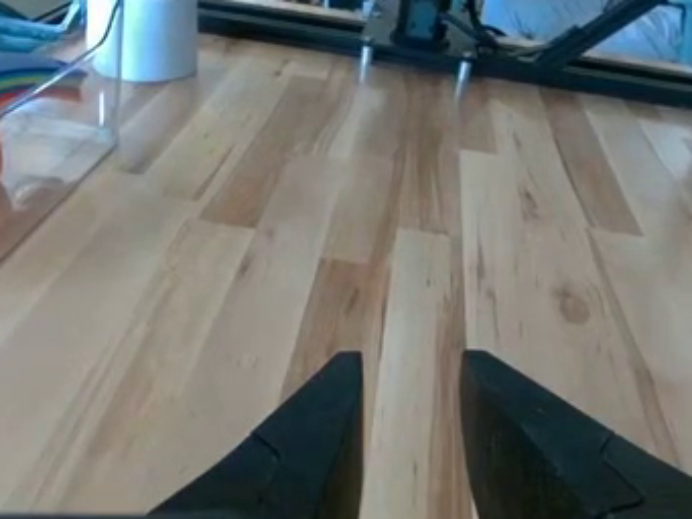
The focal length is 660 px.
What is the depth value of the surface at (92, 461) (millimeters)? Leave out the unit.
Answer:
264
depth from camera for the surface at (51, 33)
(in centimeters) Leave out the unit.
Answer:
54.9
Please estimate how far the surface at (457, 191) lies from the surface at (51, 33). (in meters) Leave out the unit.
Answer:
0.359
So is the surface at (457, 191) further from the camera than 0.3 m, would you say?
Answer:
yes
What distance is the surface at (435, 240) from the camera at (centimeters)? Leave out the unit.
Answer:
43.2
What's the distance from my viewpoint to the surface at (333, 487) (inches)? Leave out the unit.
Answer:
2.6
